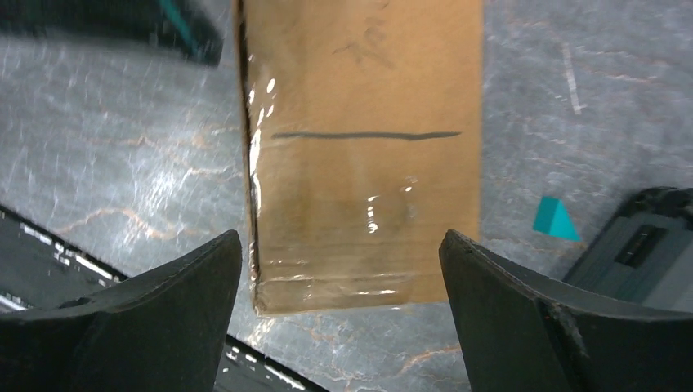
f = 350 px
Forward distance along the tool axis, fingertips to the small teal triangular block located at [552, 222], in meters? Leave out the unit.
0.110
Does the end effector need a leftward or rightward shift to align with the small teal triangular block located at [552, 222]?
right
